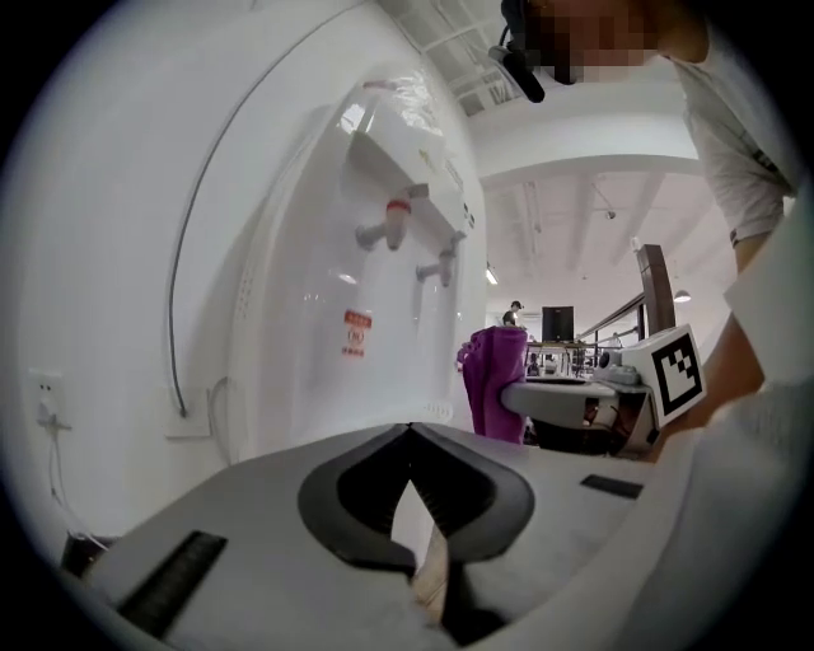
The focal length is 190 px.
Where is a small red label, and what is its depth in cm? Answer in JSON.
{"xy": [359, 332], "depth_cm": 19.6}
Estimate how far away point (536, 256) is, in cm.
441.1
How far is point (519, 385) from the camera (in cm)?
15.2
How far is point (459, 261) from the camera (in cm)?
33.8
